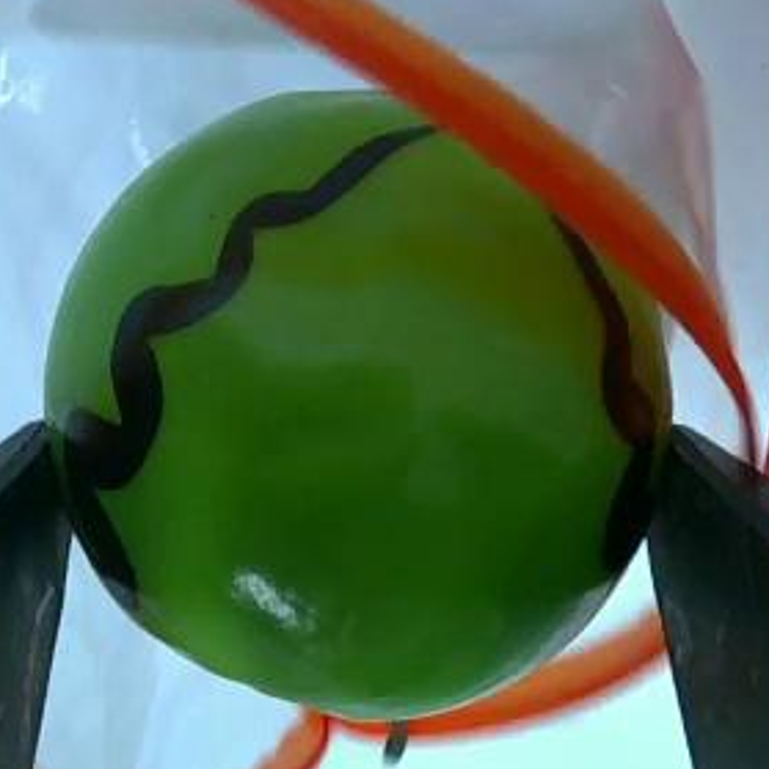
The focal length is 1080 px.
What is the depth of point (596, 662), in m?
0.317
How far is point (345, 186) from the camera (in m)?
0.121
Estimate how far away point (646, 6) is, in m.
0.273
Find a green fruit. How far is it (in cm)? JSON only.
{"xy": [359, 398], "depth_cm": 11.4}
